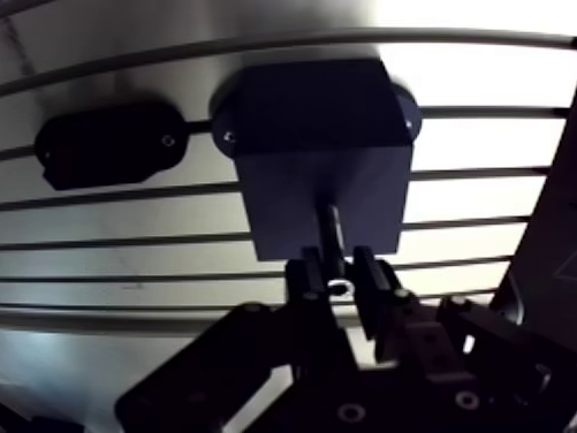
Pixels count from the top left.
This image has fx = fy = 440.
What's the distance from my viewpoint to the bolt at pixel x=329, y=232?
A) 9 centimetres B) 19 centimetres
B)
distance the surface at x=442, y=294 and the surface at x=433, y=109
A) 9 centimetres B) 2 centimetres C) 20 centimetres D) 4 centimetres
C)
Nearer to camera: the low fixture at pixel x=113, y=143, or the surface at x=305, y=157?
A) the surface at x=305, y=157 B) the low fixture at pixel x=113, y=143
A)
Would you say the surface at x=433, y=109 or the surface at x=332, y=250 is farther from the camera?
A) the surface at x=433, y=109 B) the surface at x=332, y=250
A)
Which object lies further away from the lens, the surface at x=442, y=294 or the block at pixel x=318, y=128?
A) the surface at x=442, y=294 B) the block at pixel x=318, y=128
A)
